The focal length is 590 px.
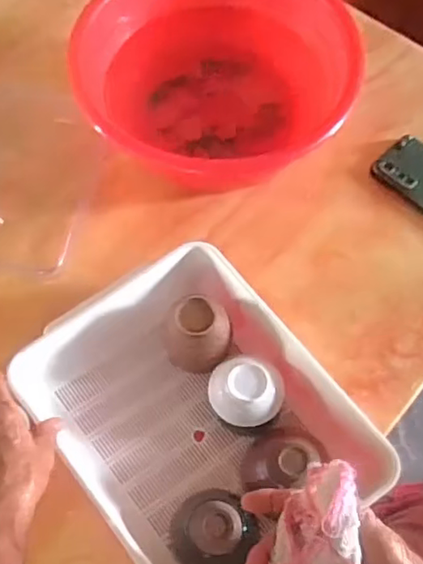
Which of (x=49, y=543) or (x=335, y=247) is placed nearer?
(x=49, y=543)

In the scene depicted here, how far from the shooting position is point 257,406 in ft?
1.789

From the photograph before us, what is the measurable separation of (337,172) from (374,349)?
0.763 feet

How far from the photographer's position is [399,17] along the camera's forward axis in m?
1.524

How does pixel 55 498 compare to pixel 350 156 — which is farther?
pixel 350 156

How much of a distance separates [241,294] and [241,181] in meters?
0.184

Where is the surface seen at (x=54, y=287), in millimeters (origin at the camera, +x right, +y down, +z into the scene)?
(-170, 11, 656)

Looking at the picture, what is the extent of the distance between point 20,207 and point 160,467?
34.7 cm

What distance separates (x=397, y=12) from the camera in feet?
4.993

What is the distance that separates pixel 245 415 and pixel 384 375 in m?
0.169

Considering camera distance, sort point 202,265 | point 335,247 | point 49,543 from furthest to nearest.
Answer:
point 335,247, point 202,265, point 49,543

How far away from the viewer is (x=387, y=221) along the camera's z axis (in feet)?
2.361

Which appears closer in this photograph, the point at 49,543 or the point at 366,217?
the point at 49,543

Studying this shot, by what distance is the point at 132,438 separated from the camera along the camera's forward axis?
570 millimetres

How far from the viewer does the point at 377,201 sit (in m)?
0.734

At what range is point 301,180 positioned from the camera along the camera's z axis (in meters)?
0.750

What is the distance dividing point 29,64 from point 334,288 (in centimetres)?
48.5

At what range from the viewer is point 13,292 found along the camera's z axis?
654 mm

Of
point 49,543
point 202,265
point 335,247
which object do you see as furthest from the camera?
point 335,247

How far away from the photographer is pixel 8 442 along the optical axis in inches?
16.68

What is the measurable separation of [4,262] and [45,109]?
22.1 centimetres

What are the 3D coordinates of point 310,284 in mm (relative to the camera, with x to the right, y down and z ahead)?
(113, 9, 693)

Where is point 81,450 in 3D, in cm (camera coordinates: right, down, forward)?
(-12.6, 16.5, 55.4)
